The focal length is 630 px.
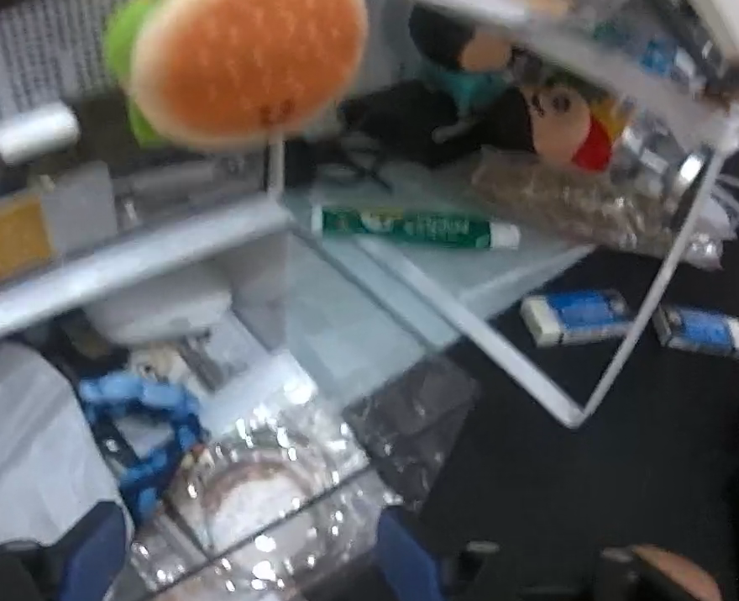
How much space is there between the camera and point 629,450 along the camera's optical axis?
25.6cm

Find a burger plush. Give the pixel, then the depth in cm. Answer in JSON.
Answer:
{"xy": [248, 46], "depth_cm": 12.3}

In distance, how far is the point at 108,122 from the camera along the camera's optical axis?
14.5cm

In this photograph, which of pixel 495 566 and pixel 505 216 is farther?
pixel 505 216

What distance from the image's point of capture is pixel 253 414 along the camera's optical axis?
0.640ft

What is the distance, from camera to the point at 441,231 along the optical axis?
34.7cm

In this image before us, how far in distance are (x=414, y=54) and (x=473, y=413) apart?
0.933 ft

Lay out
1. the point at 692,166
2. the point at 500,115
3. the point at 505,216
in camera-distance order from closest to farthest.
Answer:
the point at 692,166, the point at 505,216, the point at 500,115

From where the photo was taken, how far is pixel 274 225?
0.192 m

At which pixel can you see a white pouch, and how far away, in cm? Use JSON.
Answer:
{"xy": [21, 450], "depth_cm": 17.2}

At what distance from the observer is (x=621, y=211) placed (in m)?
0.362

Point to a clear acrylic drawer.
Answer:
(122, 584)

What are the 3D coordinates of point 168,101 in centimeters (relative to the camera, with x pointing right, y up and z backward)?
(-4.1, 4.3, -12.3)

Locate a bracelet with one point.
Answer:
[256, 500]

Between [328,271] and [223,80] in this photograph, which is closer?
[223,80]

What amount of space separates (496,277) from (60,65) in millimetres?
251

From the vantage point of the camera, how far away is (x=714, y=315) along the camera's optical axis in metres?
0.327

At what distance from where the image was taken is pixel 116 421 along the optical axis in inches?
7.07

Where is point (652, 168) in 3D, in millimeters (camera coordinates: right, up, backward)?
(93, 44, -184)

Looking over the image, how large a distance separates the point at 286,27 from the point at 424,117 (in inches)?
11.80

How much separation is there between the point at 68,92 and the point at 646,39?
172 mm
